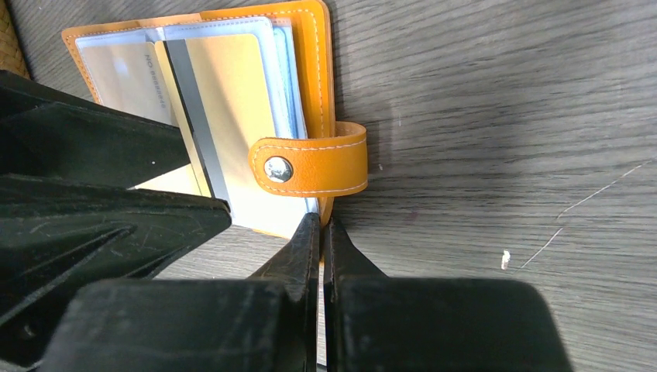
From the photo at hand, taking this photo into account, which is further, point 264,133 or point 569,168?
point 264,133

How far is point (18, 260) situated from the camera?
0.098 m

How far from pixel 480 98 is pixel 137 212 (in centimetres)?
11.4

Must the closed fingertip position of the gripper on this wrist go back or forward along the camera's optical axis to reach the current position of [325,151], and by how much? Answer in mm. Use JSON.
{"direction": "back", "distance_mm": 43}

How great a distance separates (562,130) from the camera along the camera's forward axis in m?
0.090

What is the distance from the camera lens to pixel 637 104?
8.0 cm

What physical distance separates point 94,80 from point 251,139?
0.109 metres

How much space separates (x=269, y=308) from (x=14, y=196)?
0.094 meters

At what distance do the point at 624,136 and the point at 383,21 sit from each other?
7.2cm

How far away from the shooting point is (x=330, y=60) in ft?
0.365

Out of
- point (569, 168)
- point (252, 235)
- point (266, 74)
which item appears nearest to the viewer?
point (569, 168)

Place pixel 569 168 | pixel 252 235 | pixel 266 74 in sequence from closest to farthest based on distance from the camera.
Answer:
pixel 569 168
pixel 266 74
pixel 252 235

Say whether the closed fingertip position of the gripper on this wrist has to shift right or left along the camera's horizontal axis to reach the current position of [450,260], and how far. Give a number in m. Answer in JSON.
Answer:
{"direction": "right", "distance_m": 0.049}

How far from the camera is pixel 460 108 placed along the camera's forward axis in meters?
0.102

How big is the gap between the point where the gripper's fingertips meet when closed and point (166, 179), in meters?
0.096

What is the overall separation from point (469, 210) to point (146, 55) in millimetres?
148

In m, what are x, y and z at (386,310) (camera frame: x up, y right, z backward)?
(-0.012, 0.005, -0.032)

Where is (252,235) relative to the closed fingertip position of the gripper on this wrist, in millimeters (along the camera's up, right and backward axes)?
(-10, -42, -41)

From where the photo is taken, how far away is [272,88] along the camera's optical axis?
4.70 inches

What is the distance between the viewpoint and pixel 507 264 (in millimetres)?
116

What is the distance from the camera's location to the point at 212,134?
14.6 centimetres

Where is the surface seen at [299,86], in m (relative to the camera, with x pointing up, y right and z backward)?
(0.035, -0.011, -0.117)

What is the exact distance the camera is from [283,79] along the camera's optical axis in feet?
0.380

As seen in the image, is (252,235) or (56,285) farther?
(252,235)

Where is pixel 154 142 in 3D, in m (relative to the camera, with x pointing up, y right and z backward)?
(0.021, -0.081, -0.154)

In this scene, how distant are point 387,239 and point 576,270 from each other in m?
0.064

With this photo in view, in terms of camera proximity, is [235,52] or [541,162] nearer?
[541,162]
